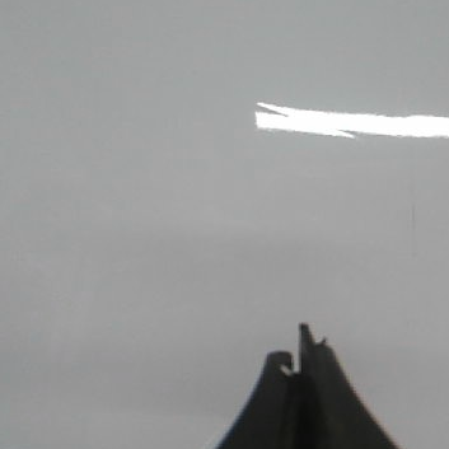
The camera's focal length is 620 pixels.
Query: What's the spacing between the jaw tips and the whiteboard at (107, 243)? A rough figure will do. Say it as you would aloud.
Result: Two hundred sixty-three millimetres.
